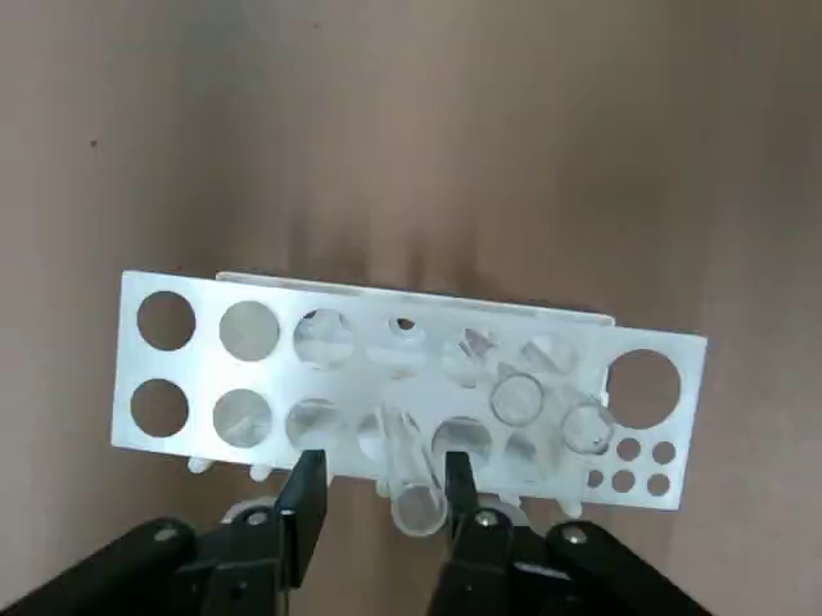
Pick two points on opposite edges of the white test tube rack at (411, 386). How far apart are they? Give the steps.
Real span: about 22.0 cm
Edge pixels: (119, 361), (693, 425)
Apparent span = sqrt((693 - 119)^2 + (425 - 361)^2) = 578 px
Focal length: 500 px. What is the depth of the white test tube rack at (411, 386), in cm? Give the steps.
Depth = focal length * real span / apparent span = 500 * 22.0 / 578 = 19.0 cm
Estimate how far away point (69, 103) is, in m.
0.28
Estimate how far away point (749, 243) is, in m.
0.28
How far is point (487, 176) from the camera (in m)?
0.28
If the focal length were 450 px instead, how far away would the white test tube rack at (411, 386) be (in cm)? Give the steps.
Depth = focal length * real span / apparent span = 450 * 22.0 / 578 = 17.1 cm
